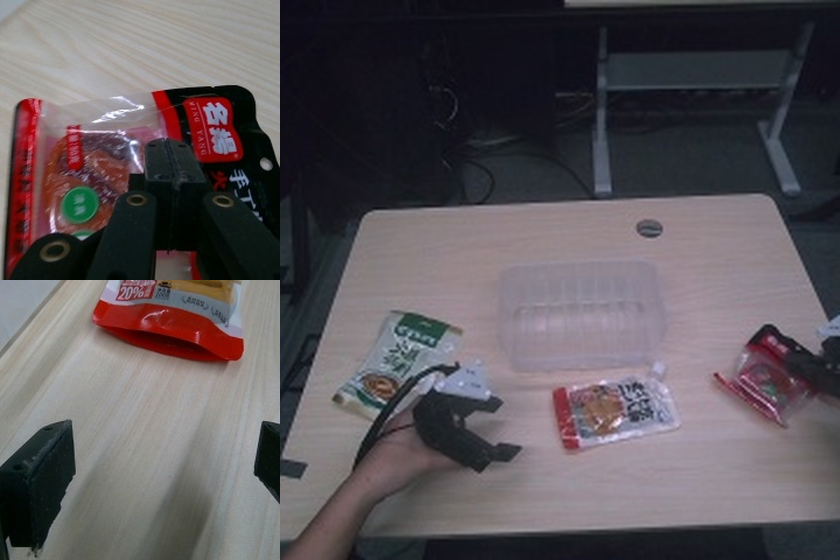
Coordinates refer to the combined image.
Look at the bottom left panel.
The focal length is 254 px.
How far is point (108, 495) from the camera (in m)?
0.119
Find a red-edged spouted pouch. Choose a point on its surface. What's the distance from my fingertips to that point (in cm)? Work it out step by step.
Where the fingertips would meet: at (164, 436), depth ≈ 11.4 cm
Red-edged spouted pouch: at (176, 333), depth ≈ 14.2 cm
Forward = object depth - fingertip depth = 14.2 - 11.4 = 2.8 cm
Right of the fingertips ≈ 0.9 cm
Down from the fingertips ≈ -5.6 cm
Distance = √(forward² + right² + down²) = √(2.8² + 0.9² + (-5.6)²) = 6.3 cm
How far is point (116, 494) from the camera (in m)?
0.120
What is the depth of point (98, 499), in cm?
11.8
